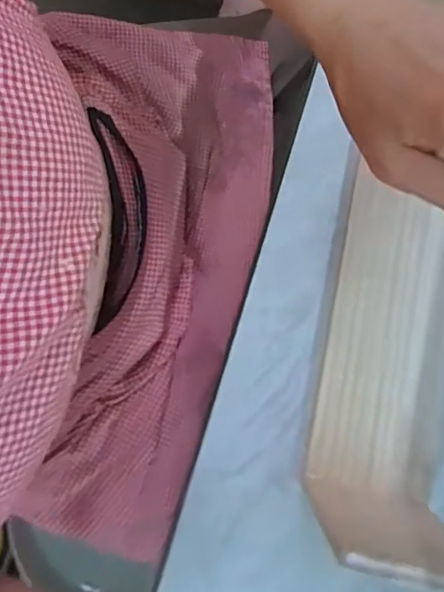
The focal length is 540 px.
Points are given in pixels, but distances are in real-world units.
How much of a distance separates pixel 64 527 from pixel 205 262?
0.886 feet

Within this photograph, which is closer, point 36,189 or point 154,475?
point 36,189

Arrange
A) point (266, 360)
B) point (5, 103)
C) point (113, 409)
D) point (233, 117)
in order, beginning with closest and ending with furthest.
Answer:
point (5, 103), point (266, 360), point (113, 409), point (233, 117)

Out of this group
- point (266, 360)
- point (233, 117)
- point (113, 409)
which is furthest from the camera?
point (233, 117)

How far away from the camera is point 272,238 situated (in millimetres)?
430

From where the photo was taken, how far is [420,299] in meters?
0.429

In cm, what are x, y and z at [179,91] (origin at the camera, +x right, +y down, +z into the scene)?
(-4.4, -20.8, 51.7)

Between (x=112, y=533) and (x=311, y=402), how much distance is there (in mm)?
212

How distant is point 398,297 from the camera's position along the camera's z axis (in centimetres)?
42.8

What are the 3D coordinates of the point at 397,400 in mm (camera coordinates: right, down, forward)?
(127, 69, 426)

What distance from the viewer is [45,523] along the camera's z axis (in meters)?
0.499

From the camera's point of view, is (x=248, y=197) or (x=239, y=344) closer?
(x=239, y=344)

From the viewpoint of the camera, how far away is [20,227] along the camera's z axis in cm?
21.1

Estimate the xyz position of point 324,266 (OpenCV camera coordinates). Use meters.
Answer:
(0.079, -0.026, 0.427)

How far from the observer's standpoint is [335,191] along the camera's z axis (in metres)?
0.427

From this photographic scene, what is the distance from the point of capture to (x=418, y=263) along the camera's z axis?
42.6 centimetres

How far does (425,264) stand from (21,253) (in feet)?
1.035

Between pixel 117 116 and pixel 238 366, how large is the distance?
214 mm

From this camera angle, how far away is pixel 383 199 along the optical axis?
0.424 meters

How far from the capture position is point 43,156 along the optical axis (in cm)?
21.5

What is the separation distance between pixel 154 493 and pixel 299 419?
6.00 inches

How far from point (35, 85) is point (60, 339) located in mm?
112

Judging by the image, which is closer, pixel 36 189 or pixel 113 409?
pixel 36 189
